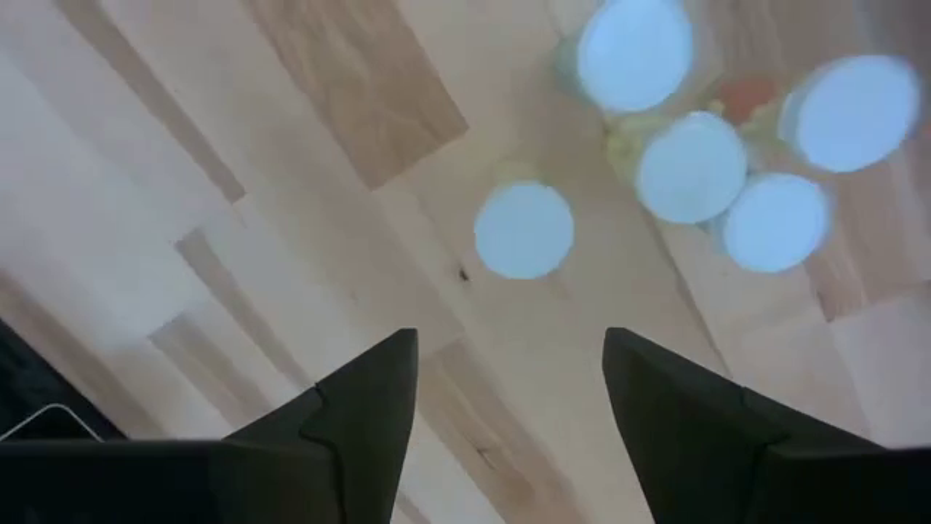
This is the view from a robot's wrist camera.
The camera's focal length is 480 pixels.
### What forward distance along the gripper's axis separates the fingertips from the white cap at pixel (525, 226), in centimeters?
Close to 2.5 centimeters.

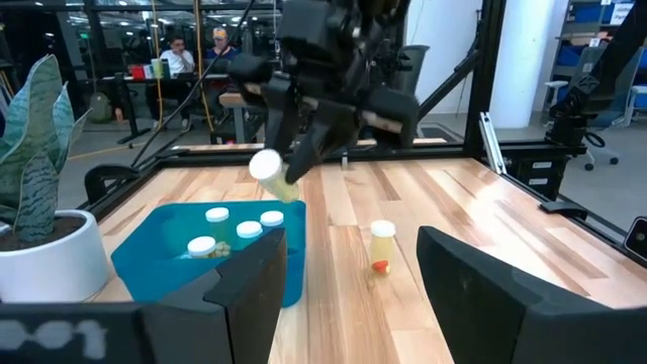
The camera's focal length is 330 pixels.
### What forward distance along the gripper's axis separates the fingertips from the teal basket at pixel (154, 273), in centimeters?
Close to 16.1 centimeters.

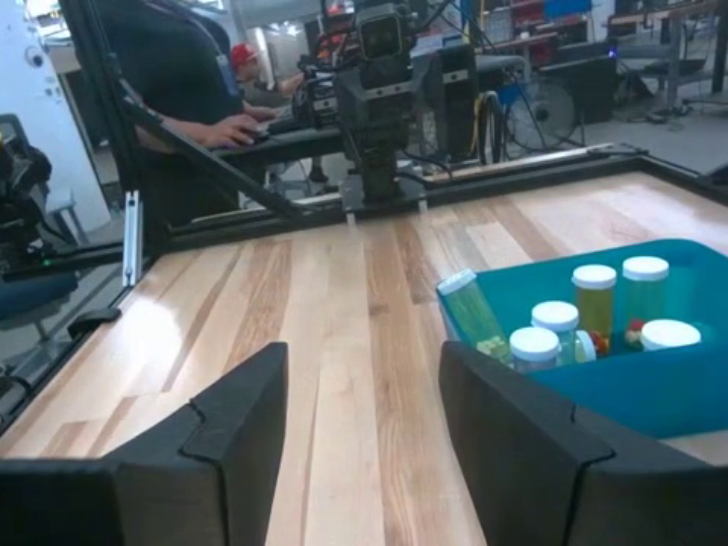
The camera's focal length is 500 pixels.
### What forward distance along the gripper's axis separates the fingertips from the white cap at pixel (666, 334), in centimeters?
Close to 14.1 centimeters.

